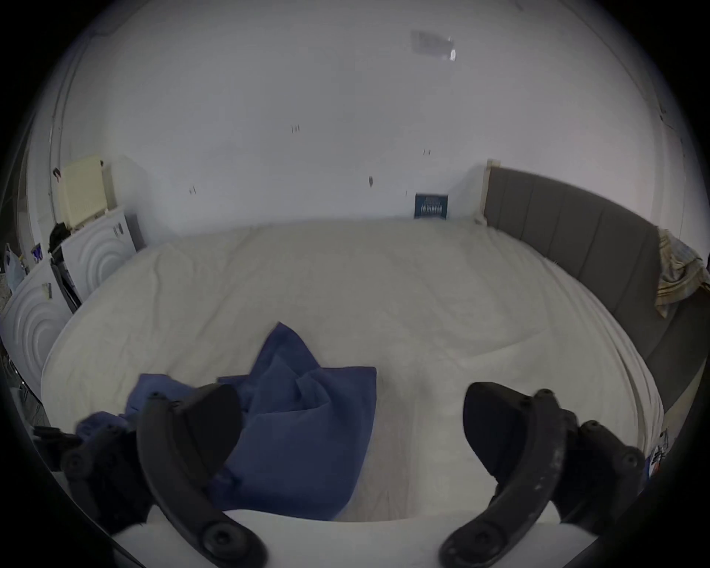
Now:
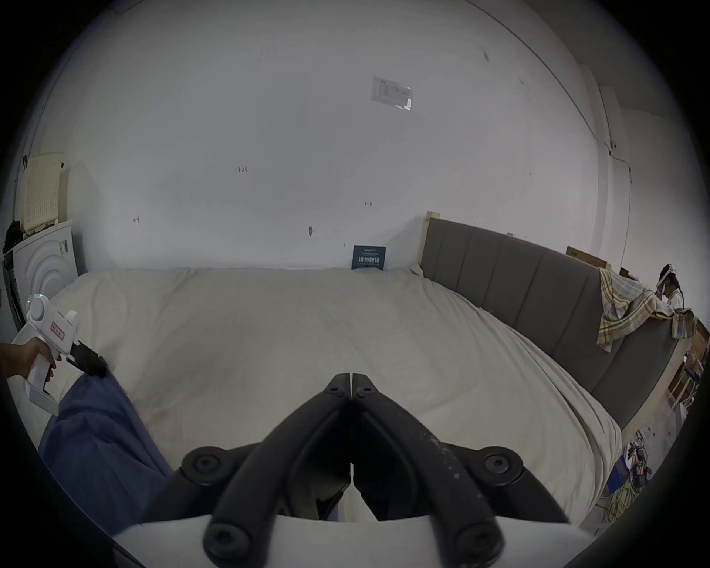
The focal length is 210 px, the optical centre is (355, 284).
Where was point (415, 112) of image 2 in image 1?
[459, 62]
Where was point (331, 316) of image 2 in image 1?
[399, 258]
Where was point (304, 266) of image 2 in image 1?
[367, 217]
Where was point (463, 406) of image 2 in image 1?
[530, 350]
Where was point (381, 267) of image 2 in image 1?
[444, 216]
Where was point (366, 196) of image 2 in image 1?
[424, 144]
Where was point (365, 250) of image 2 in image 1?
[427, 199]
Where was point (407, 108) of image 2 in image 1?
[451, 58]
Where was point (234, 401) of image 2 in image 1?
[306, 335]
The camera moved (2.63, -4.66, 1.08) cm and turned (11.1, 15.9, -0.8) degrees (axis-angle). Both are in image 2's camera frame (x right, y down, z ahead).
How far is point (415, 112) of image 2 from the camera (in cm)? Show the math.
Same point in image 1: (459, 62)
Lens distortion: too large to triangulate
Depth by eye ≈ 84.6 cm
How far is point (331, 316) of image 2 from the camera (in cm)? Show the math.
Same point in image 1: (399, 258)
Lens distortion: small
Corrected for the turn = (399, 258) rotated by (-11.1, -15.9, 0.8) degrees = (340, 299)
Disparity in y = 299 - 316 = -17 px
Pixels from centre = 299 - 284 = 15 px
Depth = (focal length × move down - pixels from centre × move ahead) / disparity = (210 × (-4.66) - 15 × 1.08) / (-17) = (-978.6 - 16.2) / (-17) = -994.8 / (-17) = 58.5 cm
